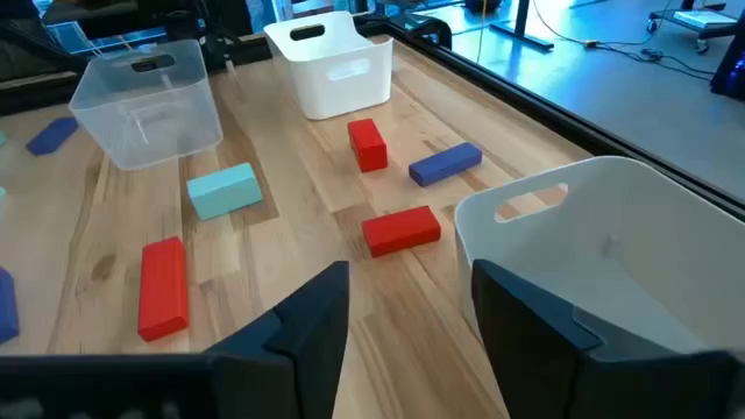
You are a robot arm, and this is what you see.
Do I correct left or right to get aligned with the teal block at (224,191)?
Left.
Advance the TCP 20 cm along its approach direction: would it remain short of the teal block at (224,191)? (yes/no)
Yes.
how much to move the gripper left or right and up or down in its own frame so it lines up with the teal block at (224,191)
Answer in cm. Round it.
16 cm to the left, 5 cm down.
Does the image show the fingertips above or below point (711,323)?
Above.
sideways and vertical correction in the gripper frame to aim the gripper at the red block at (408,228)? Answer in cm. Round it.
1 cm to the right, 7 cm down.
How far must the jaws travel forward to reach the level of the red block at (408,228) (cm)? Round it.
19 cm.
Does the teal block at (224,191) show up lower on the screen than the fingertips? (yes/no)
No.
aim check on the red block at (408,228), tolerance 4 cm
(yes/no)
No.
